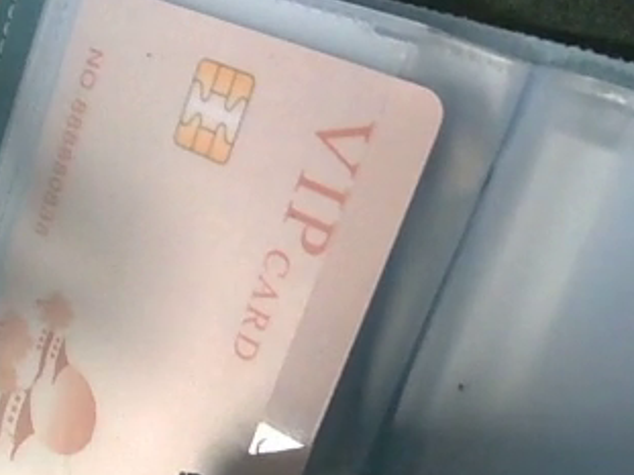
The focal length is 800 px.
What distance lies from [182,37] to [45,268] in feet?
0.124

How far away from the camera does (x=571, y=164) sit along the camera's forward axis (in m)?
0.086

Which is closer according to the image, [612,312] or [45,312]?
[612,312]

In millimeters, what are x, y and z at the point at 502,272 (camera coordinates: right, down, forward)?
(20, 4, 87)

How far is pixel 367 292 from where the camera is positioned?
0.287 feet

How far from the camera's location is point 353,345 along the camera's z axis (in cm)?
8.8

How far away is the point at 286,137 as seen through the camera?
9.2 centimetres

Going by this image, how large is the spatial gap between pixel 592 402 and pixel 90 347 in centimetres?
6.2

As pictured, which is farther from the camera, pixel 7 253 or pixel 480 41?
pixel 7 253

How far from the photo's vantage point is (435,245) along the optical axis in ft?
0.286

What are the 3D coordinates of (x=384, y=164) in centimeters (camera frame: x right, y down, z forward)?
(0.7, -0.8, 8.6)

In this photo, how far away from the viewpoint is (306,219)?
9.0 centimetres

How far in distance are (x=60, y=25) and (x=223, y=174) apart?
3.9 centimetres

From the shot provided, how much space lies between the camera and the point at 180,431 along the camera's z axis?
0.097 meters

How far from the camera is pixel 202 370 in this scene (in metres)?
0.096

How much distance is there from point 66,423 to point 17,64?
58 mm

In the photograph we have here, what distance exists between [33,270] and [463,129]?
64 millimetres

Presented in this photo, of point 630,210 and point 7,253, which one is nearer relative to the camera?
point 630,210

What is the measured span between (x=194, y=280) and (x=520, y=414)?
40mm

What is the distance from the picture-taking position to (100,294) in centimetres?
10.4

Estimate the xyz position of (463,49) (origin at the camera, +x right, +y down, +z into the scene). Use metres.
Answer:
(0.016, -0.020, 0.088)
